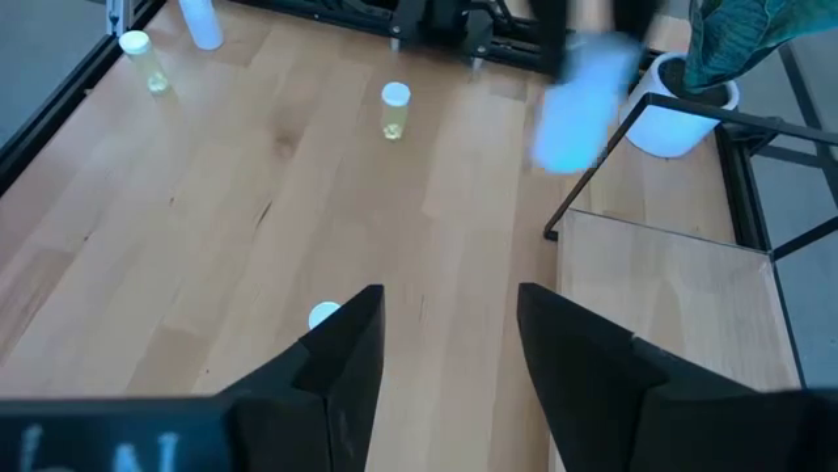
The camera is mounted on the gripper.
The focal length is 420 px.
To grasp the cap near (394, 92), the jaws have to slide left.
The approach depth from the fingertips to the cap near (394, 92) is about 344 millimeters.
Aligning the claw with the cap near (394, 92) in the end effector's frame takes 33 millimeters left and 40 millimeters up.
